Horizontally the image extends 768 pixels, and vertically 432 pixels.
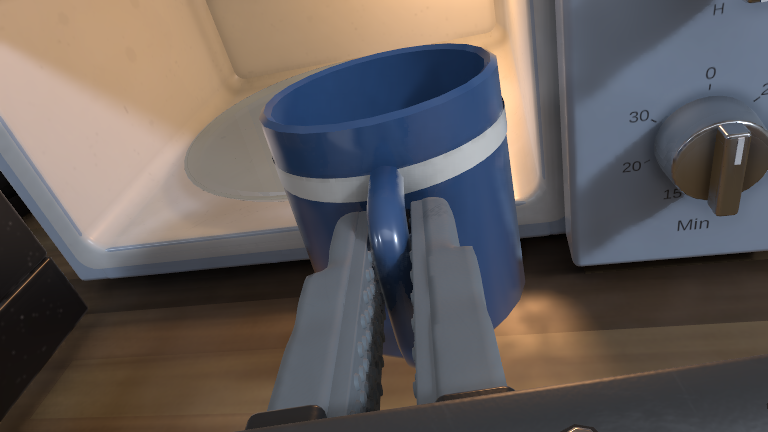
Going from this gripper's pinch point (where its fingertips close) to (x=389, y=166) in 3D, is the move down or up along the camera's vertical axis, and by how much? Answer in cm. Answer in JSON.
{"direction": "up", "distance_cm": 1.9}

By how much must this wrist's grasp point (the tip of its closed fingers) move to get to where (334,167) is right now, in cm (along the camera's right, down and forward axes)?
(-1.8, -1.9, -0.2)

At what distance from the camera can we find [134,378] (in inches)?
12.31

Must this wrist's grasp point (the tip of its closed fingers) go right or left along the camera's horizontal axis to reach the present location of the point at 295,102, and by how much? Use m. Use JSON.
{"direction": "left", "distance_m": 0.037}

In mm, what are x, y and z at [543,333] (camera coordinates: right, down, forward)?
(81, 60, 271)

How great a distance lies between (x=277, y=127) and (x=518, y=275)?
0.10 metres

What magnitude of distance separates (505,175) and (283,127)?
0.237ft

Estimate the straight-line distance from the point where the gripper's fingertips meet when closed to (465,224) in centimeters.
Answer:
2.3

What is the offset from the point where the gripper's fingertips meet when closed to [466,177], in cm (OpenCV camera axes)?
(2.0, -1.7, 0.4)

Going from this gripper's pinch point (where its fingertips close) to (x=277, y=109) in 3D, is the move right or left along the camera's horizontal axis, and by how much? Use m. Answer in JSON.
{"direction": "left", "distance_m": 0.041}

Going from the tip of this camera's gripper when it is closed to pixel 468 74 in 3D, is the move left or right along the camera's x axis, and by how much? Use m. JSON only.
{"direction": "right", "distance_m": 0.026}

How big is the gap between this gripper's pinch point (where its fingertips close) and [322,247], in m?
0.03

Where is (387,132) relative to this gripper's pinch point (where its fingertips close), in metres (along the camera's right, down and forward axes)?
(-0.003, -0.028, -0.010)

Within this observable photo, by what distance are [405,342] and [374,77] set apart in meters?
0.11

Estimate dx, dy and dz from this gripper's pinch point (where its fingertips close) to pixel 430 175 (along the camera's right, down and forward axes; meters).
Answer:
(0.009, -0.017, -0.002)

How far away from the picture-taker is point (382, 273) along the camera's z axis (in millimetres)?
129

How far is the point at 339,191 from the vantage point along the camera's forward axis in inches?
6.06

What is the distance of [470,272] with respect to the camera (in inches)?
4.30

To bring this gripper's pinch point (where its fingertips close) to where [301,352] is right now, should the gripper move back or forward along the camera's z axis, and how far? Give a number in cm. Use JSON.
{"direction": "back", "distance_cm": 5.4}

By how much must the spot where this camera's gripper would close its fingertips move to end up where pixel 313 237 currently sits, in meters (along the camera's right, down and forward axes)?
(-0.027, 0.002, 0.022)
